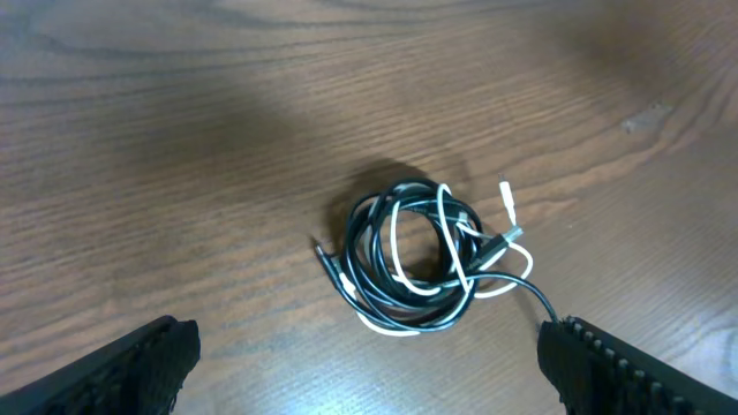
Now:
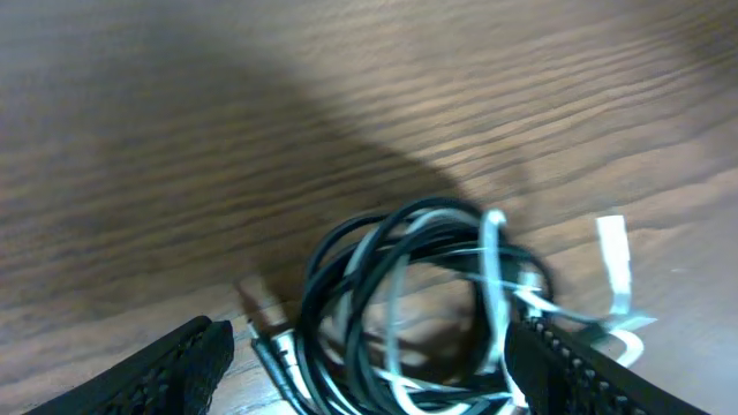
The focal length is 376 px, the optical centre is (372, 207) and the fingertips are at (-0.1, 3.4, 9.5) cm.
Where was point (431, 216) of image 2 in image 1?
[408, 186]
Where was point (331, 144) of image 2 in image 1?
[351, 155]
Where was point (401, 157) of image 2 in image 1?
[392, 161]
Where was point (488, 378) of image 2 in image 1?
[450, 275]
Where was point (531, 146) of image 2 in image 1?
[469, 153]
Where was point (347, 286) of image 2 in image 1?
[369, 222]
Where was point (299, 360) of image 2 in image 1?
[346, 269]
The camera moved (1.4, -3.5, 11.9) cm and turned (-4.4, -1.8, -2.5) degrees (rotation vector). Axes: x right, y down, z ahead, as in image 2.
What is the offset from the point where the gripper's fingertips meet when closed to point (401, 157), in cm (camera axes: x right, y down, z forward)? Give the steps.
In image 1: (392, 161)
Lens distortion: small
Without the rotation = (392, 161) rotated by (4.4, 1.8, 2.5) degrees = (407, 132)
Disparity in y = 132 − 157 = -25 px
Pixels from centre = 132 − 207 = -75 px
Depth = (focal length × move down − pixels from centre × move ahead) ÷ disparity = (376 × (-3.5) − (-75) × 11.9) ÷ (-25) = (-1316 − (-892.5)) ÷ (-25) = -423.5 ÷ (-25) = 16.9 cm
Right of the camera = (x − centre x) × depth ÷ focal length = (401 − 372) × 16.9 ÷ 376 = 1.3 cm
Down from the camera = (y − centre y) × depth ÷ focal length = (157 − 207) × 16.9 ÷ 376 = -2.2 cm
From the fingertips = (right, down, depth) − fingertips = (1.3, -2.2, 16.9) − (-0.1, 3.4, 9.5) = (1.4, -5.6, 7.4) cm
Between the fingers? no
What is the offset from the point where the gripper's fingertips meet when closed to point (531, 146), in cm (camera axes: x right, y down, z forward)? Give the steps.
In image 1: (469, 153)
Lens distortion: small
Without the rotation = (469, 153) rotated by (4.4, 1.8, 2.5) degrees = (486, 127)
Disparity in x = 486 − 531 = -45 px
Pixels from centre = 486 − 372 = 114 px
Depth = (focal length × move right − pixels from centre × move ahead) ÷ disparity = (376 × 1.4 − 114 × 11.9) ÷ (-45) = (526.4 − 1356.6) ÷ (-45) = -830.2 ÷ (-45) = 18.4 cm
Right of the camera = (x − centre x) × depth ÷ focal length = (531 − 372) × 18.4 ÷ 376 = 7.8 cm
Down from the camera = (y − centre y) × depth ÷ focal length = (146 − 207) × 18.4 ÷ 376 = -3.0 cm
From the fingertips = (right, down, depth) − fingertips = (7.8, -3.0, 18.4) − (-0.1, 3.4, 9.5) = (7.9, -6.4, 8.9) cm
Between the fingers? no
